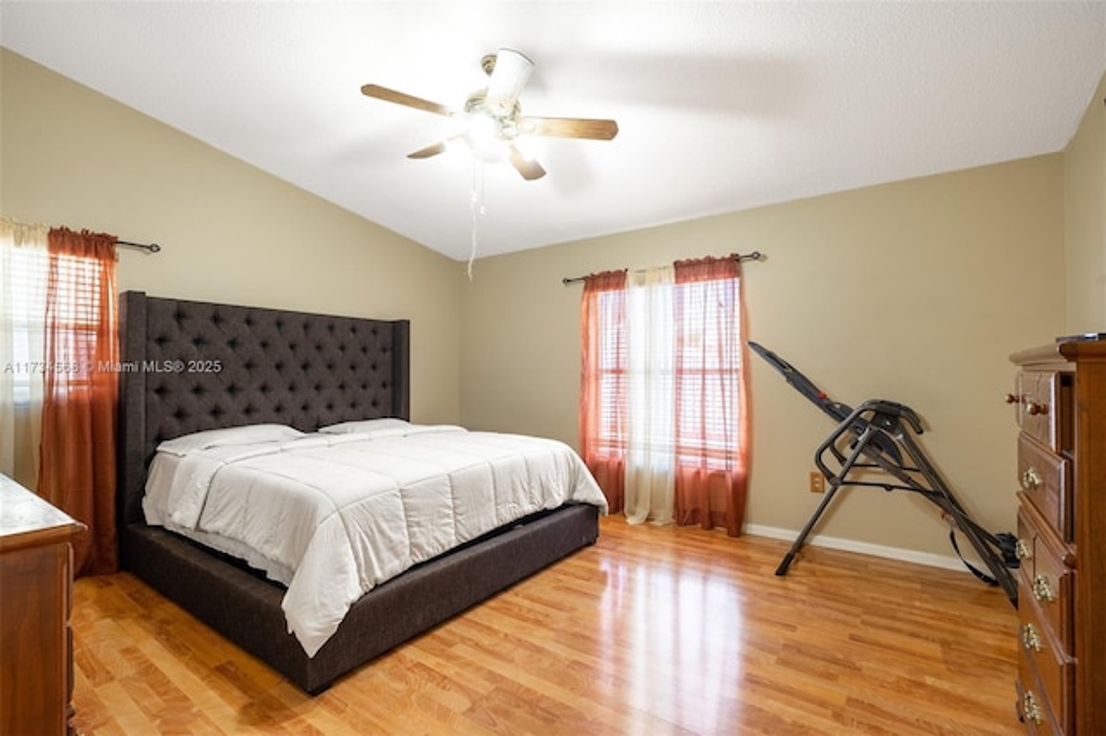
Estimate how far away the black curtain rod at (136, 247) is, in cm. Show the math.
Edge pixels: (115, 244), (162, 248)
Real size: about 25.3 cm
Size in pixels = sqrt((162 - 115)^2 + (248 - 244)^2) = 47 px
Focal length: about 480 px
Distance from the camera = focal length * real size / size in pixels = 480 * 25.3 / 47 = 258.4 cm
